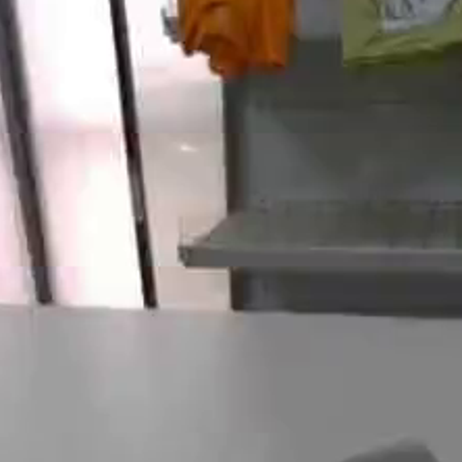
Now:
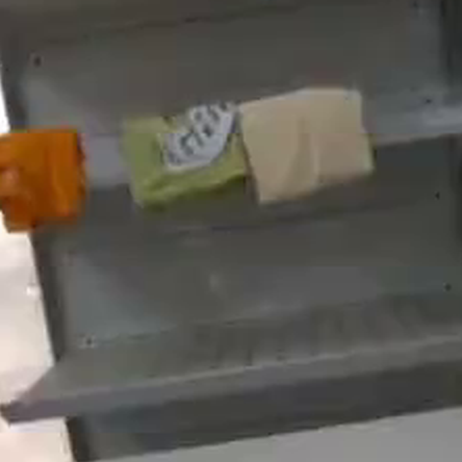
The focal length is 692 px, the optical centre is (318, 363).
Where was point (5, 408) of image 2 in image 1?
[183, 250]
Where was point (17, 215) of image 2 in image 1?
[224, 56]
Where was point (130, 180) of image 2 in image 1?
[341, 32]
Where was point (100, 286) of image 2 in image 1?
[284, 145]
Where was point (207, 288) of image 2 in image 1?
[390, 163]
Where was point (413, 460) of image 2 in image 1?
out of view
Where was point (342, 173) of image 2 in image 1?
out of view
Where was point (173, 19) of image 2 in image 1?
out of view
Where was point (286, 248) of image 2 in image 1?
out of view
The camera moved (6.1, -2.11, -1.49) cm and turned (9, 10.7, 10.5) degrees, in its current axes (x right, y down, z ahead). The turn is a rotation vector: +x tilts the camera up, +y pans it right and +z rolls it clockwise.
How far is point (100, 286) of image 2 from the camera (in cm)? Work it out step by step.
Match in image 1: (284, 145)
Lens distortion: small
Corrected for the turn = (284, 145) rotated by (-9, -10.7, -10.5) degrees = (126, 276)
Shift in x = 126 − 100 = 26 px
Pixels from centre = 126 − 318 = -192 px
Depth = (focal length × move right − pixels from centre × move ahead) ÷ shift = (692 × 6.1 − (-192) × (-1.49)) ÷ 26 = (4221.2 − 286.08) ÷ 26 = 3935.12 ÷ 26 = 151.4 cm
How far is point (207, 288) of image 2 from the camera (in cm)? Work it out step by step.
Match in image 1: (390, 163)
Lens distortion: small
Corrected for the turn = (390, 163) rotated by (-9, -10.7, -10.5) degrees = (234, 278)
Shift in x = 234 − 207 = 27 px
Pixels from centre = 234 − 318 = -84 px
Depth = (focal length × move right − pixels from centre × move ahead) ÷ shift = (692 × 6.1 − (-84) × (-1.49)) ÷ 27 = (4221.2 − 125.16) ÷ 27 = 4096.04 ÷ 27 = 151.7 cm
